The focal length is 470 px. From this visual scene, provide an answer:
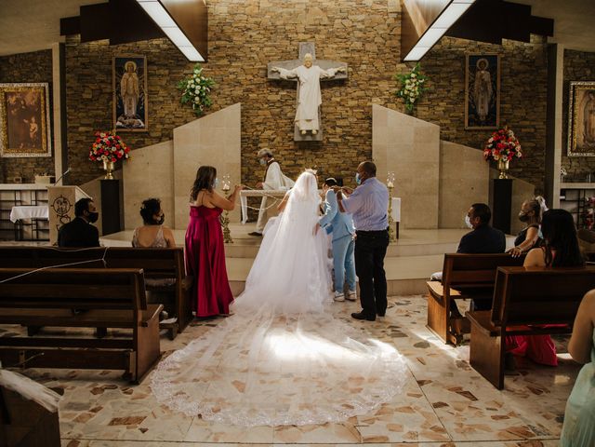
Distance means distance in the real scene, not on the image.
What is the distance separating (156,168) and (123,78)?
226 cm

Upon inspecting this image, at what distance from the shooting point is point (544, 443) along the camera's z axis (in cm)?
238

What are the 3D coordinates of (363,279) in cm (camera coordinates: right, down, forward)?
(64, 55, 458)

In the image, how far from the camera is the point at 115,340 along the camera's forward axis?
333 centimetres

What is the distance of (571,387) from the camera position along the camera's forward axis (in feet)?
10.0

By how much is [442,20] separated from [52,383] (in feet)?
22.8

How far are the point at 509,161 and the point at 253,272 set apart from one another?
6.78m

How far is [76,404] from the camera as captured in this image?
9.32 ft

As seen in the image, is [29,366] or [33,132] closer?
[29,366]

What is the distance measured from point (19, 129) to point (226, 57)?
5232 mm

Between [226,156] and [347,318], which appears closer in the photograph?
[347,318]

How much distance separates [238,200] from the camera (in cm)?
950

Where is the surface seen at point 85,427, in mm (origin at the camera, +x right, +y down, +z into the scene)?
(-1170, 1124, 2566)

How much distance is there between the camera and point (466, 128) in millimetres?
10445

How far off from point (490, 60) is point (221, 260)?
28.1ft

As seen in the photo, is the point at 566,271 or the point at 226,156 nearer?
the point at 566,271

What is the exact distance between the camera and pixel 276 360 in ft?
11.4

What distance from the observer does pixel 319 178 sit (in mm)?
10492

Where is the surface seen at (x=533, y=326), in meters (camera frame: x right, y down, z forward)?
(1.69, 0.74, 3.35)

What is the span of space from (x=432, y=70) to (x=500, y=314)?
8.55m

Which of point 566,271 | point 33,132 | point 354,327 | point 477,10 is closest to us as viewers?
point 566,271

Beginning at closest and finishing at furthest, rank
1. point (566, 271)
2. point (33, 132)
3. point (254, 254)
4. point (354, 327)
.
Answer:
point (566, 271), point (354, 327), point (254, 254), point (33, 132)

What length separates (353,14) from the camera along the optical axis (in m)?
10.3
